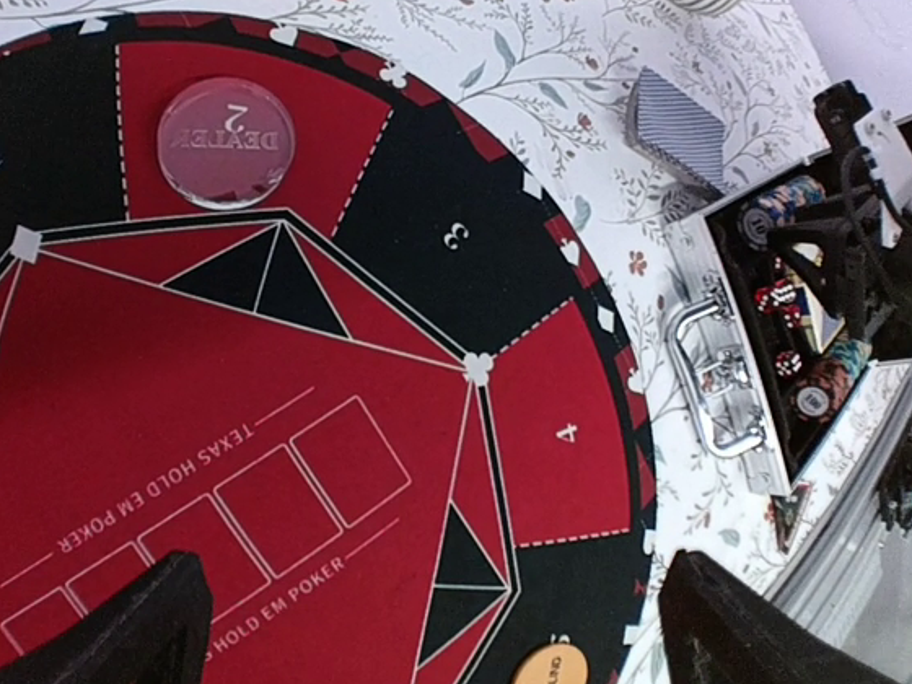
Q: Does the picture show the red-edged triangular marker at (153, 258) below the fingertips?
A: no
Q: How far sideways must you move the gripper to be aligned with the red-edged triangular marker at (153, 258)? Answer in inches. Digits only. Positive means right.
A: -4.4
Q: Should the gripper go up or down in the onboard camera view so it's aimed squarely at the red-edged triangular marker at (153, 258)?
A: up
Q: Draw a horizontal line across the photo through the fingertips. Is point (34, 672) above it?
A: no
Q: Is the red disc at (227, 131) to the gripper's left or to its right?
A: left
